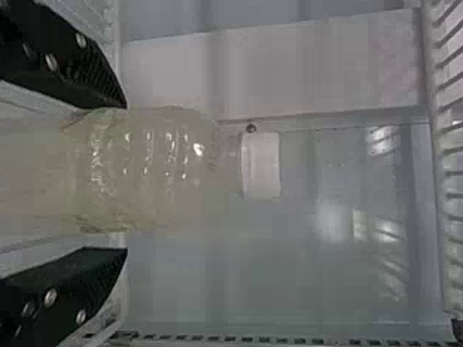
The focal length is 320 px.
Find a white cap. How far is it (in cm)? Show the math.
Position in the image: (259, 143)
Endpoints: (261, 133), (261, 198)
Span in the image = 198 - 133 = 65 px
Actual span ~ 3.0 cm
Distance = focal length * actual span / span in the image = 320 * 3.0 / 65 = 14.8 cm
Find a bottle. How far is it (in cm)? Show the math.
Position in the image: (133, 169)
Endpoints: (122, 108), (125, 228)
Span in the image = sqrt((125 - 122)**2 + (228 - 108)**2) = 120 px
Actual span ~ 6.0 cm
Distance = focal length * actual span / span in the image = 320 * 6.0 / 120 = 16.0 cm
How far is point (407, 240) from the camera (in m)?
0.285
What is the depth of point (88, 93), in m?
0.154
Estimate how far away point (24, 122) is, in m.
0.163
